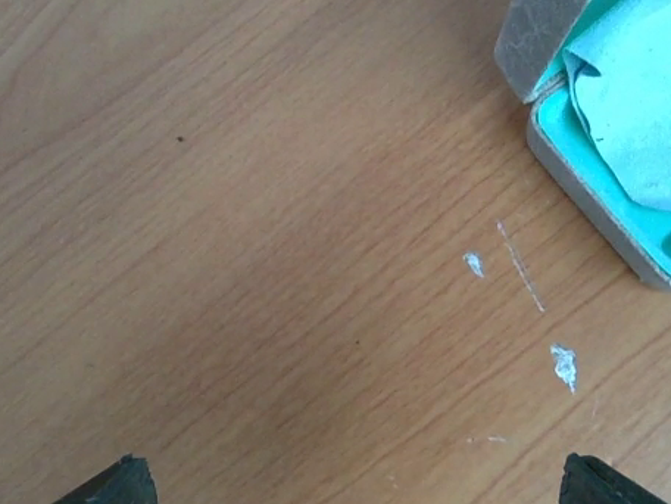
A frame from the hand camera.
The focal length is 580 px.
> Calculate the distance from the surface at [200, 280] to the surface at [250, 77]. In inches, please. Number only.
2.7
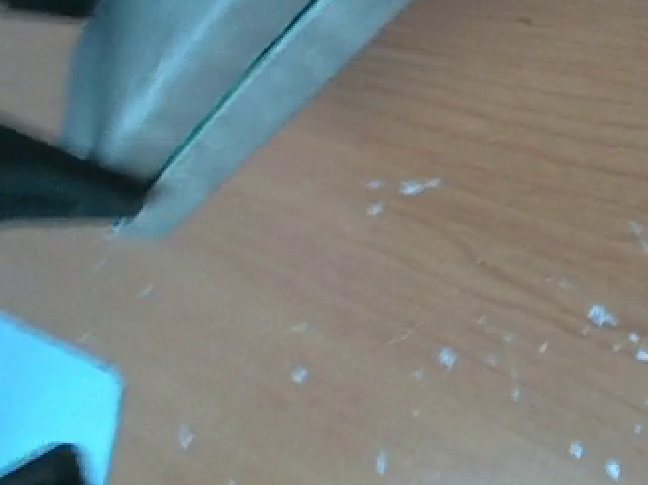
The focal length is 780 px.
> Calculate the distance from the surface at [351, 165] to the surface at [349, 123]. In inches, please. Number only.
0.6
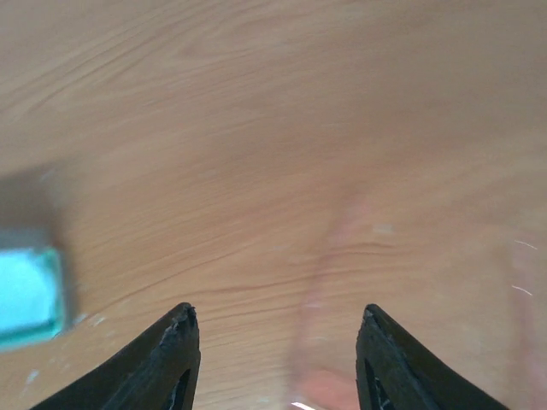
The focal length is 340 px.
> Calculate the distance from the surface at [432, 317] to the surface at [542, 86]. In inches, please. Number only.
7.5
